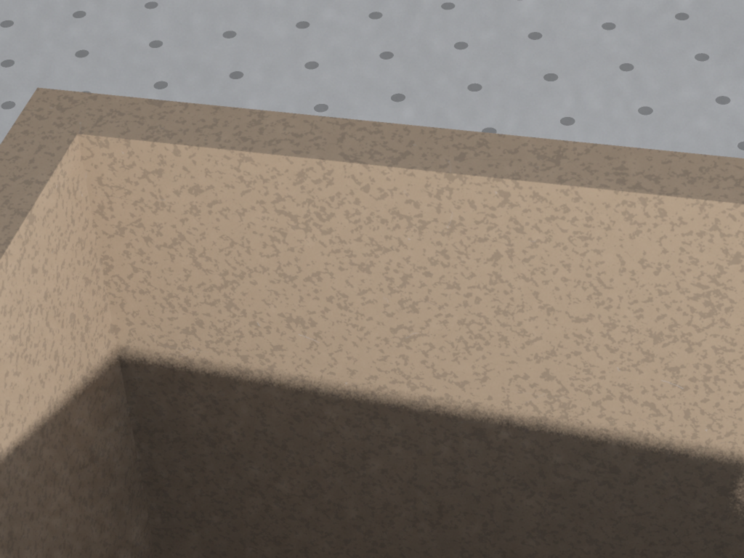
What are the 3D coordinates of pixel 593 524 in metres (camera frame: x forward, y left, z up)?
(0.338, -0.036, -0.040)

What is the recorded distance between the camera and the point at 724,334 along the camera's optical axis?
305mm

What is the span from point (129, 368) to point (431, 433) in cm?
5.1

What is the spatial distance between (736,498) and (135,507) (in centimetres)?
10.3

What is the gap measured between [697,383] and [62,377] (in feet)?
0.317

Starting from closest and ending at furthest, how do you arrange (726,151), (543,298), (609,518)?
(543,298) < (609,518) < (726,151)

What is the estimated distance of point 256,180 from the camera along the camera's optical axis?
30.9 cm

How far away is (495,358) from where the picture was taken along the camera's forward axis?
0.320 m

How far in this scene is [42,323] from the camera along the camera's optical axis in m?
0.307

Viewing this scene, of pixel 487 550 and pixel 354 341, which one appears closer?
pixel 354 341

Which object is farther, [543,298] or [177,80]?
[177,80]

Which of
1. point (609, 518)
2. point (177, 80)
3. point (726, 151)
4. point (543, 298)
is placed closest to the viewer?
point (543, 298)

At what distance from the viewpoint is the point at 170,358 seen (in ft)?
1.109

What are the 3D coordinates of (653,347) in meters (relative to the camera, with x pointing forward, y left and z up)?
(0.310, -0.042, -0.010)

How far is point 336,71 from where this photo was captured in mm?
624

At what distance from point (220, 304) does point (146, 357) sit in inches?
0.78

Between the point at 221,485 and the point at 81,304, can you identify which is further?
the point at 221,485

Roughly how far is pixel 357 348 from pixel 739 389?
0.195 ft

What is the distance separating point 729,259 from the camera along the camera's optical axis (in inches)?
11.66

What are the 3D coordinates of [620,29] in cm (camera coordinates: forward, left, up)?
(63.3, -7.6, 7.6)

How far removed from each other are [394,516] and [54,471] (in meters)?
0.061

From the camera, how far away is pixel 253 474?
35.1cm

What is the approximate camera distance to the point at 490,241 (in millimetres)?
305
